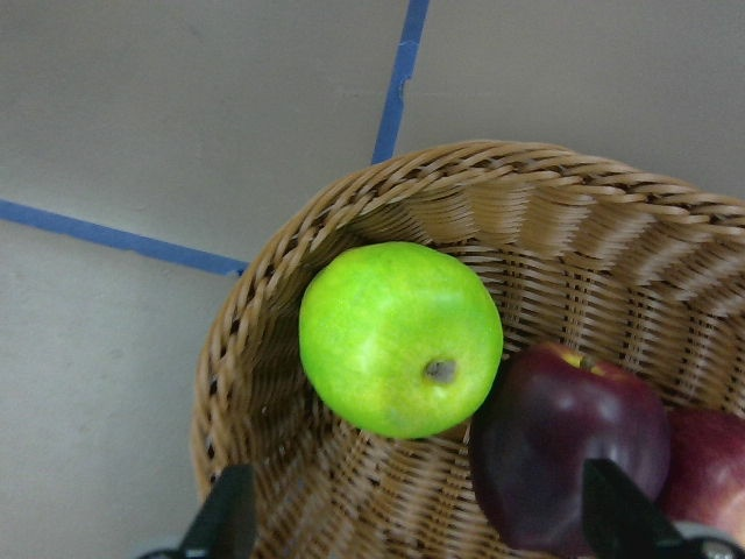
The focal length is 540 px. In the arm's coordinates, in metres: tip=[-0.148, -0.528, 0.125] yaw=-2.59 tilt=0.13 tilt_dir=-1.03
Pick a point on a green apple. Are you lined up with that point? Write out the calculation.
Green apple: pixel (402, 326)
Where the gripper would land: (406, 432)
Error right in the picture ≈ -0.002 m
Error up in the picture ≈ 0.041 m
Picture right, in the arm's axes = (cos(yaw), sin(yaw)) = (cos(-2.59), sin(-2.59)) = (-0.852, -0.524)
Picture up, in the arm's axes = (-sin(yaw), cos(yaw)) = (0.524, -0.852)
Move = error right × picture right + error up × picture up = -0.002 × (-0.852, -0.524) + 0.041 × (0.524, -0.852) = (0.023, -0.034) m
Target = tip + move = (-0.148, -0.528) + (0.023, -0.034) = (-0.125, -0.562) m
Distance to move = √(0.023² + (-0.034)²) = 0.041 m
Lined up (within 0.02 m)? 0.041 ≥ 0.02, so no
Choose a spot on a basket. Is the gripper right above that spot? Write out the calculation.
Basket: pixel (609, 259)
Where the gripper would land: (406, 432)
Error right in the picture ≈ 0.098 m
Error up in the picture ≈ 0.066 m
Picture right, in the arm's axes = (cos(yaw), sin(yaw)) = (cos(-2.59), sin(-2.59)) = (-0.852, -0.524)
Picture up, in the arm's axes = (-sin(yaw), cos(yaw)) = (0.524, -0.852)
Move = error right × picture right + error up × picture up = 0.098 × (-0.852, -0.524) + 0.066 × (0.524, -0.852) = (-0.049, -0.108) m
Target = tip + move = (-0.148, -0.528) + (-0.049, -0.108) = (-0.197, -0.636) m
Distance to move = √((-0.049)² + (-0.108)²) = 0.119 m
Lined up (within 0.02 m)? 0.119 ≥ 0.02, so no
